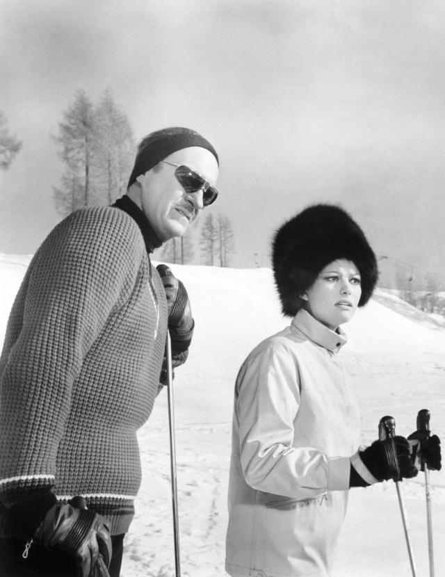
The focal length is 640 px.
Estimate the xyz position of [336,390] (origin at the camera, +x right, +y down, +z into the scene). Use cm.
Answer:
(24, 21, 133)

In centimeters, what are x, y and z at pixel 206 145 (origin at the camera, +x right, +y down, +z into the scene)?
(-3, -31, 137)

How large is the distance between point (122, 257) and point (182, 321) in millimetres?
503

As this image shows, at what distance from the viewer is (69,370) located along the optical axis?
94cm

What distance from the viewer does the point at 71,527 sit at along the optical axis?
0.87 metres

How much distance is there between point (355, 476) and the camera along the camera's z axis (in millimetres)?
1094

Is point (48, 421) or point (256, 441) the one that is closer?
point (48, 421)

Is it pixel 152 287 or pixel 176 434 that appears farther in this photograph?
pixel 176 434

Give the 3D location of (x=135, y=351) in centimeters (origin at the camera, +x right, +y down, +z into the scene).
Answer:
(-15, 11, 109)

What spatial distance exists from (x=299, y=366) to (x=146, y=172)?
506mm

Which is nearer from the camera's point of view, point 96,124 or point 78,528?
point 78,528

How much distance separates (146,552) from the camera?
2.76 meters

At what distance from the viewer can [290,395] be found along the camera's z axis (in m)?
1.22

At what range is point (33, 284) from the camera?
100cm

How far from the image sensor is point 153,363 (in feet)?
3.81

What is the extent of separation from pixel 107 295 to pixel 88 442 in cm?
24

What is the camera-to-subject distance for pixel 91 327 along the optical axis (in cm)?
98

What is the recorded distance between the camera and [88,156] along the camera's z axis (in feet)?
57.2

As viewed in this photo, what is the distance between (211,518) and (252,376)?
2.32 m

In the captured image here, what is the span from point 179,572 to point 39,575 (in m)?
0.45

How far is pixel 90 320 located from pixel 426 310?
13.7m

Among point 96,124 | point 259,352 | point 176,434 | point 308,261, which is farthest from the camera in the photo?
point 96,124

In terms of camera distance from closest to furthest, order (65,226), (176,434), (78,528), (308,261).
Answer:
1. (78,528)
2. (65,226)
3. (308,261)
4. (176,434)
